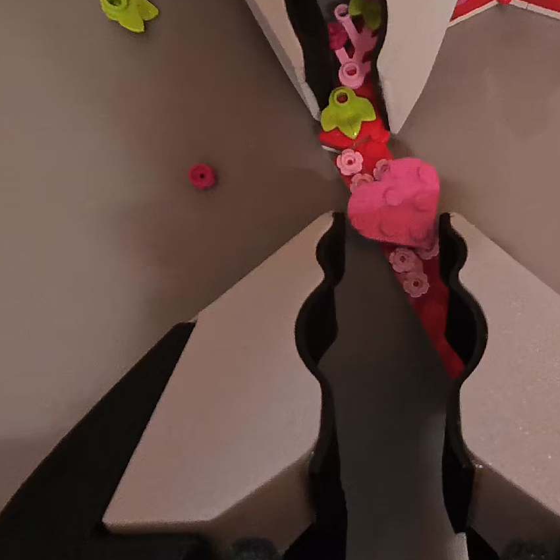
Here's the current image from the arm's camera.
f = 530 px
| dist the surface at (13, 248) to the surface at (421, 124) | 5 inches |
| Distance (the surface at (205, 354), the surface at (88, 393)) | 4 inches |
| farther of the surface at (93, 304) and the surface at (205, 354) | The surface at (93, 304) |
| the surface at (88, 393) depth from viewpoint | 7 inches |
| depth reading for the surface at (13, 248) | 7 inches |
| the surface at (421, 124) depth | 6 inches |
